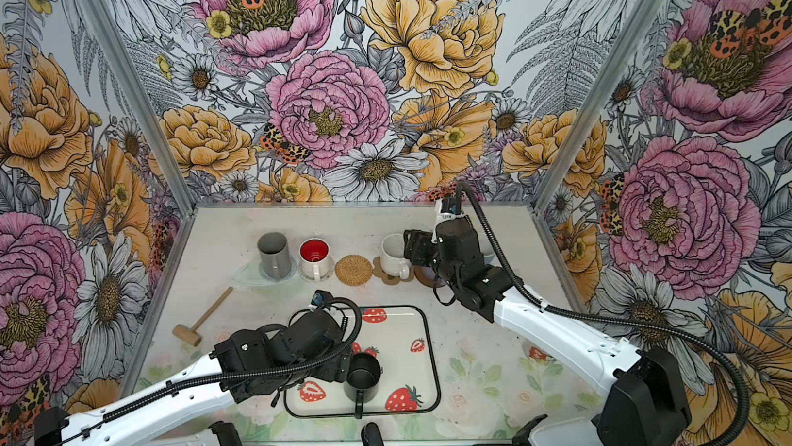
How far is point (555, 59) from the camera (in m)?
0.930
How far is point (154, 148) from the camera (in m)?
1.066
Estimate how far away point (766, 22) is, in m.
0.602
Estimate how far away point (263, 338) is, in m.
0.529
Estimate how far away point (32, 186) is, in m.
0.659
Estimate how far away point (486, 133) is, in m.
1.086
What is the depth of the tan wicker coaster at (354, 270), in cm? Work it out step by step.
Opposite edges: (341, 258), (366, 283)
Physical size ≈ 10.8 cm
Size in pixels = sqrt((366 - 341)^2 + (283 - 258)^2) = 35 px
Focal length ≈ 370 px
Distance from the camera = focal length * physical size / size in pixels = 370 * 10.8 / 35 = 114.2 cm
